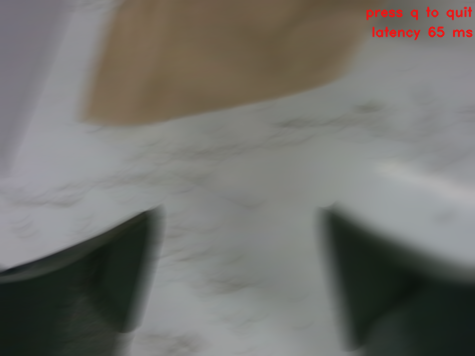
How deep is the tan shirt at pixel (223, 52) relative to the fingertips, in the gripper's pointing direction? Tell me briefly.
About 17.3 centimeters.
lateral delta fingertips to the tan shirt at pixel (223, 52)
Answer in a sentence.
It's 1.5 centimeters left.
